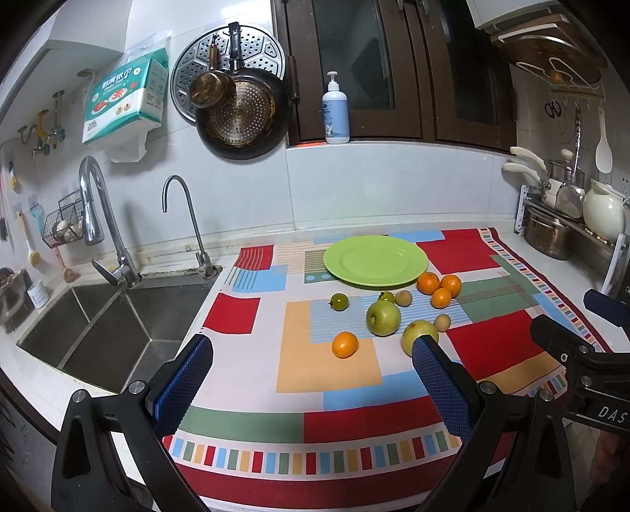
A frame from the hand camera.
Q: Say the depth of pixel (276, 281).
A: 47.8 centimetres
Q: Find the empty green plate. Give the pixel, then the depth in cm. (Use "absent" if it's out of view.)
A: (375, 260), 50.3 centimetres
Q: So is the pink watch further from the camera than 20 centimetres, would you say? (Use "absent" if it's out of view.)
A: absent
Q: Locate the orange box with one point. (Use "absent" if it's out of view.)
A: absent
